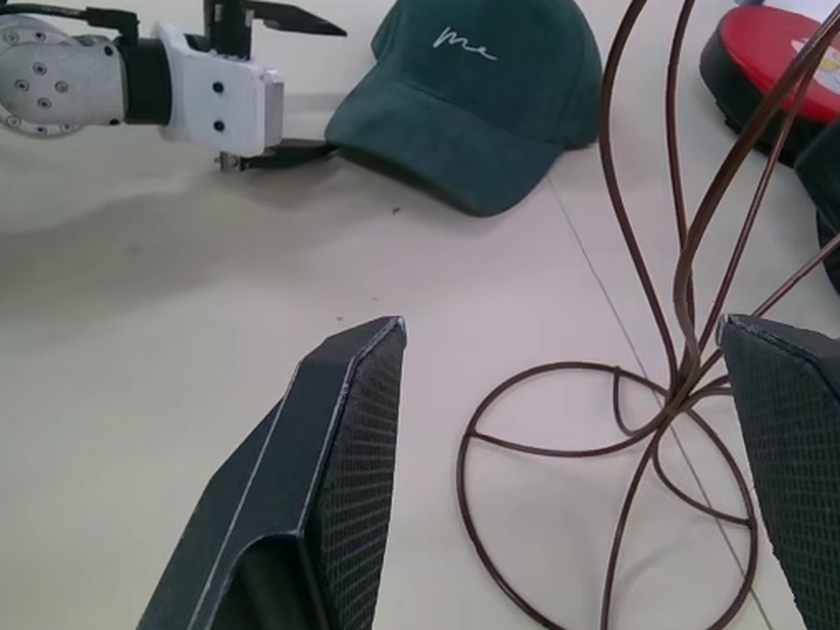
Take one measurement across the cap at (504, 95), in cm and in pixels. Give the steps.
True size ≈ 18.8 cm
Endpoints: (379, 30), (592, 141)
Size in the image = √((592 - 379)² + (141 - 30)²) = 240 px
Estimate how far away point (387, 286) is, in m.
0.39
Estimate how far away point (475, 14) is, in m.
0.45
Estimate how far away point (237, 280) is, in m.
0.37
